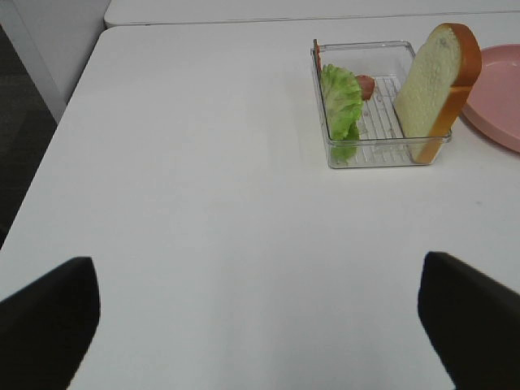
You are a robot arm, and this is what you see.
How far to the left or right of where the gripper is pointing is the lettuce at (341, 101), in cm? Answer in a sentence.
Measured left/right from the fingertips, the lettuce at (341, 101) sits 10 centimetres to the right.

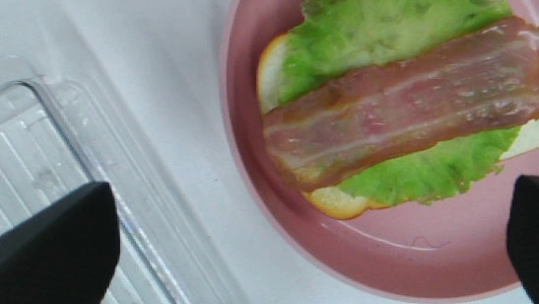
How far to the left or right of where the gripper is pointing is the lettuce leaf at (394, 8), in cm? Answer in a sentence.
Measured left/right from the fingertips, the lettuce leaf at (394, 8) sits 4 centimetres to the right.

